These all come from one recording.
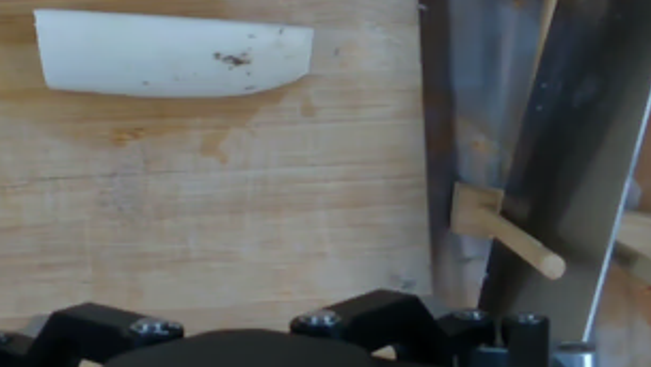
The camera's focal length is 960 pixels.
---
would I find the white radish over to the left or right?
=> left
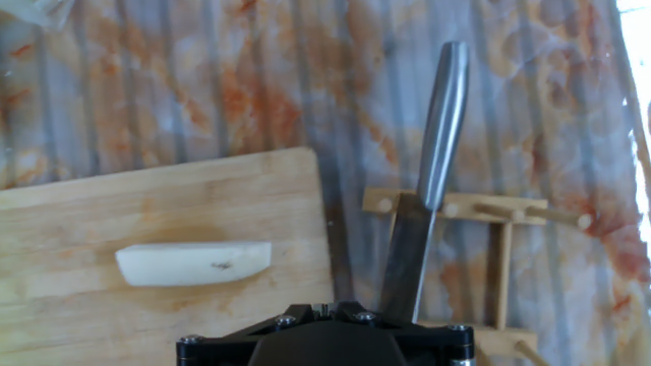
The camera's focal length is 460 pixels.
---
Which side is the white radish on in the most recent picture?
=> left
